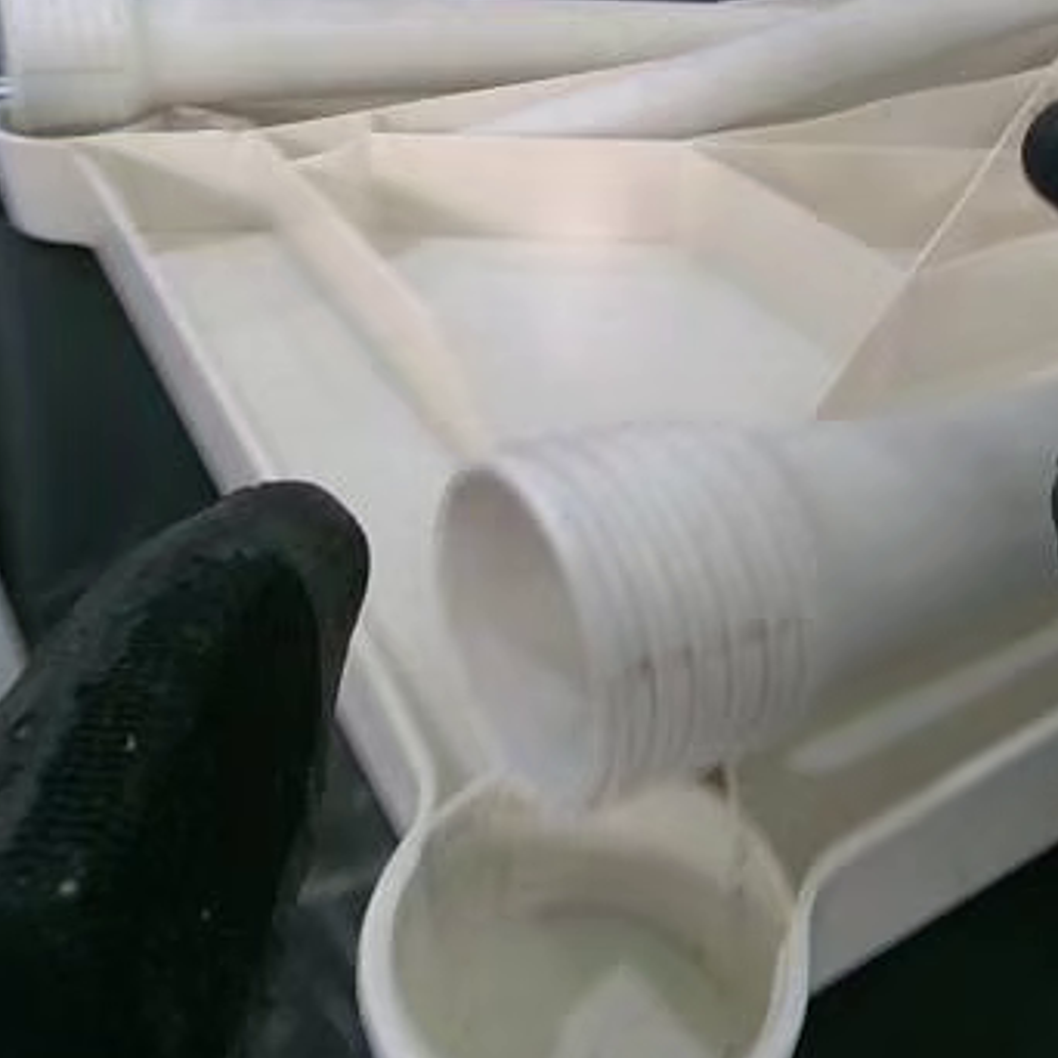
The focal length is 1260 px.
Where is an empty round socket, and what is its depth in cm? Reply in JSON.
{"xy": [573, 988], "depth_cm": 16.5}
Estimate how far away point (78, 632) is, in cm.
7.3
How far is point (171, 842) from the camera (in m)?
0.065
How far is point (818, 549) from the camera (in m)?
0.167
